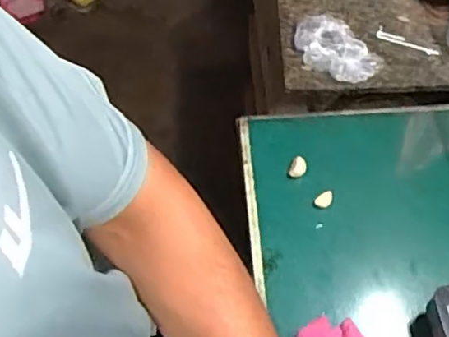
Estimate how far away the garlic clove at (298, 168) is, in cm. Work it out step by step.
Opposite edges: (297, 155), (297, 178)
True size ≈ 2.9 cm
Apparent size = 178 − 155 = 23 px
Focal length ≈ 600 px
Depth = focal length × true size / apparent size = 600 × 2.9 / 23 = 75.7 cm
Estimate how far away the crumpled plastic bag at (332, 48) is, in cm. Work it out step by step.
Opposite edges: (302, 18), (365, 81)
True size ≈ 13.5 cm
Apparent size = √((365 − 302)² + (81 − 18)²) = 89 px
Depth = focal length × true size / apparent size = 600 × 13.5 / 89 = 91.0 cm
